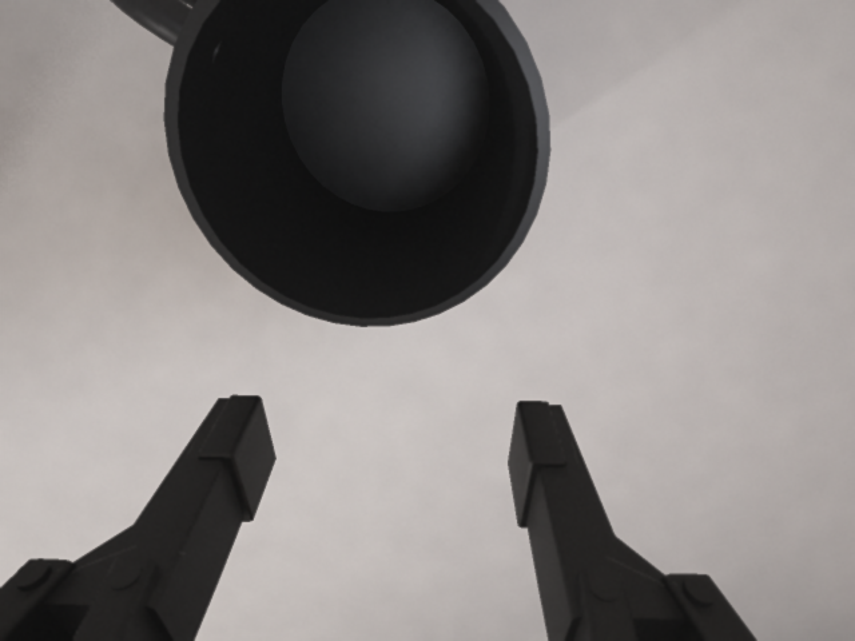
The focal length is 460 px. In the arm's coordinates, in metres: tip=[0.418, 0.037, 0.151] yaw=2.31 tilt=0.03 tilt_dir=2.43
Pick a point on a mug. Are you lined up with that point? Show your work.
Mug: pixel (354, 146)
Spot straight below the gripper: (405, 238)
Offset right in the picture ≈ -0.022 m
Offset up in the picture ≈ 0.044 m
Picture right, in the arm's axes = (cos(yaw), sin(yaw)) = (cos(2.31), sin(2.31)) = (-0.674, 0.739)
Picture up, in the arm's axes = (-sin(yaw), cos(yaw)) = (-0.739, -0.674)
Move = offset right × picture right + offset up × picture up = -0.022 × (-0.674, 0.739) + 0.044 × (-0.739, -0.674) = (-0.018, -0.046) m
Goal = tip + move = (0.418, 0.037) + (-0.018, -0.046) = (0.400, -0.009) m
Distance to move = √((-0.018)² + (-0.046)²) = 0.049 m
Lined up (within 0.02 m)? 0.049 ≥ 0.02, so no
